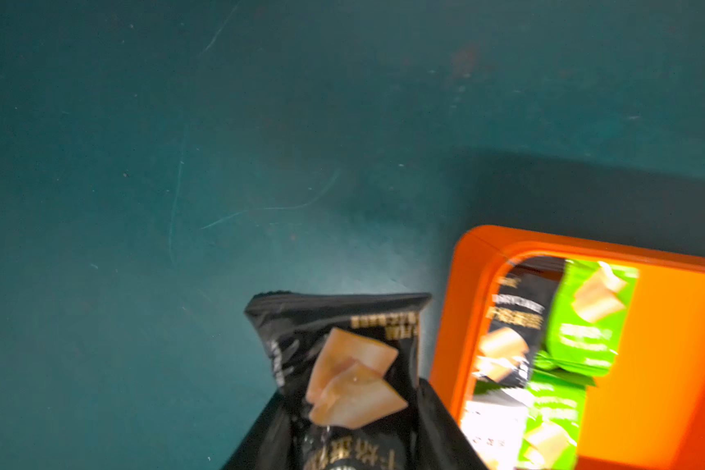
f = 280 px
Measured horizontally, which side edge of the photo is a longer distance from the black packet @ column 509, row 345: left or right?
left
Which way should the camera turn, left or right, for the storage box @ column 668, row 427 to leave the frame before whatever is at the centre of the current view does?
left
